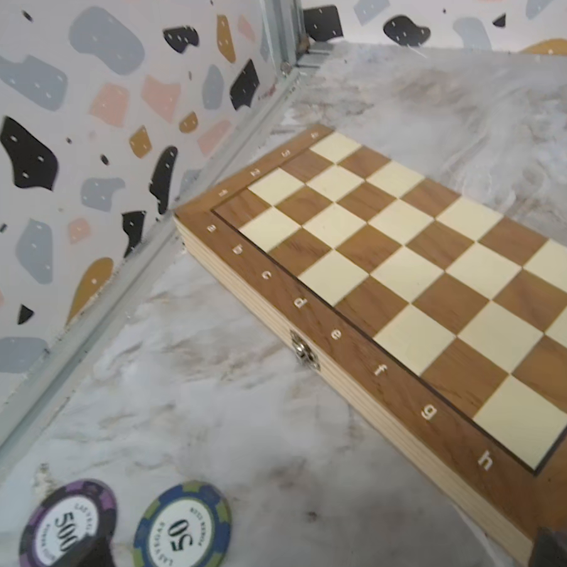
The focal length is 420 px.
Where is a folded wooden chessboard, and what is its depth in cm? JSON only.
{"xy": [433, 296], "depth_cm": 19.4}
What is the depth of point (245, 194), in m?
0.255
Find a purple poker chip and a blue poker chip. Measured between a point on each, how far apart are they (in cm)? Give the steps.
Purple poker chip: pixel (68, 527), depth ~ 18.1 cm
Blue poker chip: pixel (182, 536), depth ~ 17.3 cm
Difference across the image ~ 5.1 cm
Depth difference = 18.1 - 17.3 = 0.8 cm
Total distance = sqrt(difference across the image**2 + depth difference**2) = sqrt(5.1**2 + 0.8**2) = 5.2 cm
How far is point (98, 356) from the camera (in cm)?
23.5
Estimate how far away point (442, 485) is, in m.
0.165
